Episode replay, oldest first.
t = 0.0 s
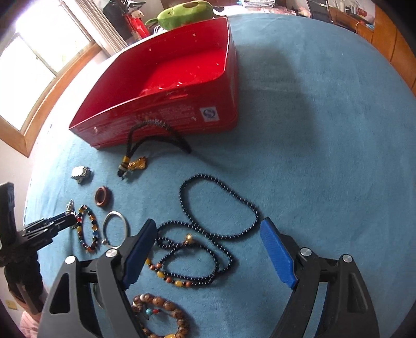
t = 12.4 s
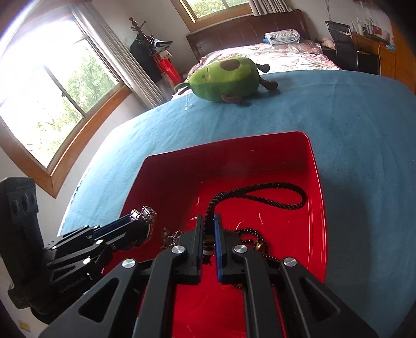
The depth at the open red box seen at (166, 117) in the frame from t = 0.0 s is 15 cm.
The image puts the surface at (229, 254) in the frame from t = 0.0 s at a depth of 11 cm.
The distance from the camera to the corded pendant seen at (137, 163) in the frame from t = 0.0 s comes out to 17 cm.
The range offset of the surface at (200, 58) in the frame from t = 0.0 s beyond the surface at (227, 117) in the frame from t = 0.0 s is 10 cm.
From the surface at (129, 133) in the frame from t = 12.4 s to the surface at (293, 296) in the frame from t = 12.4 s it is 70 cm.
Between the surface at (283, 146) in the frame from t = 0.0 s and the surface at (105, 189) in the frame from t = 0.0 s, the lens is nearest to the surface at (283, 146) in the frame from t = 0.0 s.
